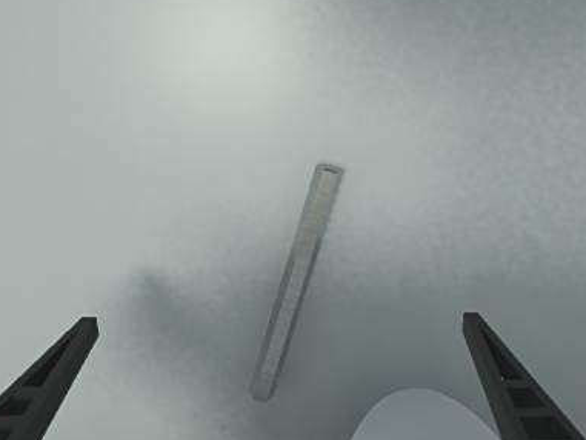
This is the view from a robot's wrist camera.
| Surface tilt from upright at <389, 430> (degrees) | 9 |
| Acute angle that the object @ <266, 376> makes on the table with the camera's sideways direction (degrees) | 74 |
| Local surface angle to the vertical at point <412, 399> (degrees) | 20 |
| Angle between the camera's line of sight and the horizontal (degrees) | 71 |
